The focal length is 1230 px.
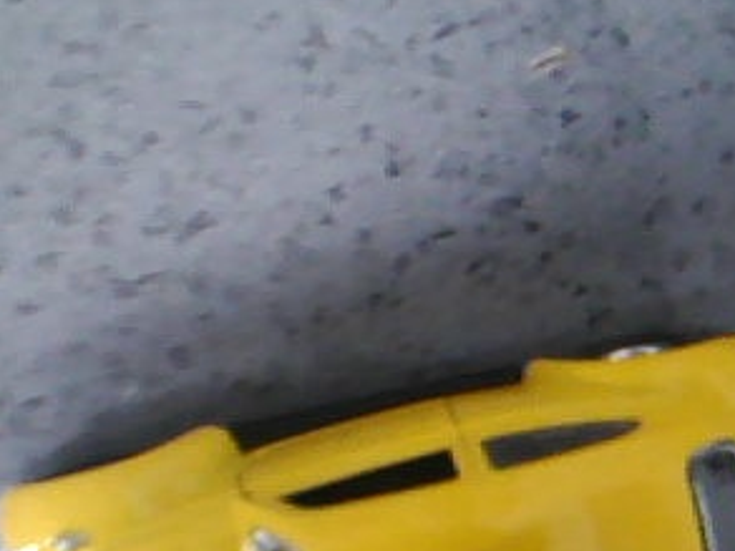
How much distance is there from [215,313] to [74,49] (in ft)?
0.12

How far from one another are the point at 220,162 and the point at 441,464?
0.05 m

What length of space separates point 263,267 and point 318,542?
0.162ft

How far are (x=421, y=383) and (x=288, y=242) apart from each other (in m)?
0.03

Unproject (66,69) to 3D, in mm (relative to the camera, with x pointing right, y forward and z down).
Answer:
(-38, 163, -26)

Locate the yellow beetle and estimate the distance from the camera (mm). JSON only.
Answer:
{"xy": [605, 519], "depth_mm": 130}

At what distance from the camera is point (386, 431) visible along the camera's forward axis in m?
0.14

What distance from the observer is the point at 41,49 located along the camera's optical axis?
0.16 metres

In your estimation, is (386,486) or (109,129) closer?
(386,486)

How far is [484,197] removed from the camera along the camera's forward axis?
0.546 feet

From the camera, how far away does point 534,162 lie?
0.17 metres

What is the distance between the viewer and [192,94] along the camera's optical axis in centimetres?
16.4

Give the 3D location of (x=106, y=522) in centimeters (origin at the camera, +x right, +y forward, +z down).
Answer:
(-2.8, 13.6, 2.7)

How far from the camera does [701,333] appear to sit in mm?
168

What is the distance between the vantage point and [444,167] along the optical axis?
16.6cm

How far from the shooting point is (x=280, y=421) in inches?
6.46
